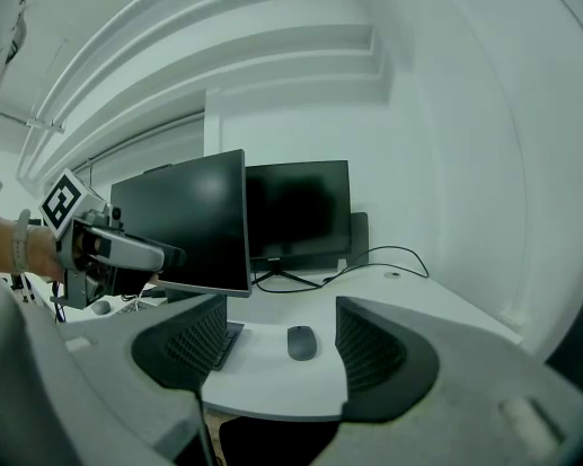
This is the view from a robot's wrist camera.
Let me know the depth of the mouse at pixel (301, 344). Measure in centimetres. Format: JSON
=> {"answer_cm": 33.4}
Let me know the depth of pixel (271, 125). Measure in centimetres. Format: JSON
=> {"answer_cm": 76.7}
Let me know the depth of pixel (308, 252). Measure in centimetres. Format: JSON
=> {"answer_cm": 67.5}
Let me know the depth of pixel (396, 223). Measure in centimetres. Format: JSON
=> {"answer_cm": 76.2}
Let me know the depth of pixel (203, 175). Measure in centimetres. Format: JSON
=> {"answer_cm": 35.5}
